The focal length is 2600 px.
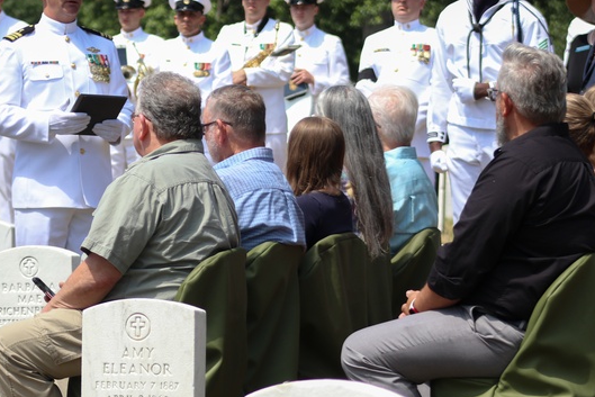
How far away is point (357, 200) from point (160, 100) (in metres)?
1.58

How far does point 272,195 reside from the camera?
411 inches

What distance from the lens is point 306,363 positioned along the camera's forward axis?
1072 cm

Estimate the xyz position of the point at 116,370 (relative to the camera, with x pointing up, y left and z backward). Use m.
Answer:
(-0.60, 0.63, -9.07)

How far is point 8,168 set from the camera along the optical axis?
22252mm

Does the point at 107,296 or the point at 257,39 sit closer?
the point at 107,296

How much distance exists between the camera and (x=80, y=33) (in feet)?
46.0

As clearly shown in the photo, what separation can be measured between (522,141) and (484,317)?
661mm

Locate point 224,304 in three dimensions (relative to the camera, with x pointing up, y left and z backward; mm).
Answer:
(-390, 269, -9591)

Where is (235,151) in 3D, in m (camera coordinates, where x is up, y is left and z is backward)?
(0.19, 0.25, -10.69)

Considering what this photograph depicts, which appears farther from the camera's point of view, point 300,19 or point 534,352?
point 300,19

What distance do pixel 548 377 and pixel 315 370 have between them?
1524 millimetres

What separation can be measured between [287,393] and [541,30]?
378 inches

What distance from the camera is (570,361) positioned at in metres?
9.40

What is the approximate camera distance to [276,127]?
22.8 meters

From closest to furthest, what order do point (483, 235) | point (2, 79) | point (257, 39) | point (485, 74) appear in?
point (483, 235) < point (2, 79) < point (485, 74) < point (257, 39)

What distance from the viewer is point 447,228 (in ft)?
94.0

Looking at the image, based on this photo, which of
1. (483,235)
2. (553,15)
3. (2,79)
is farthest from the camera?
(553,15)

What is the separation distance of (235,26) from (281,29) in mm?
450

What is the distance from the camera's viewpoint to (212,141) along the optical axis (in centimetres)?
1070

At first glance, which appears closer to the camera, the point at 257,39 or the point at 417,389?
the point at 417,389

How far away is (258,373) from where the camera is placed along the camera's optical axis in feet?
33.5

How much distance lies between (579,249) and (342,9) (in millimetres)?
30072
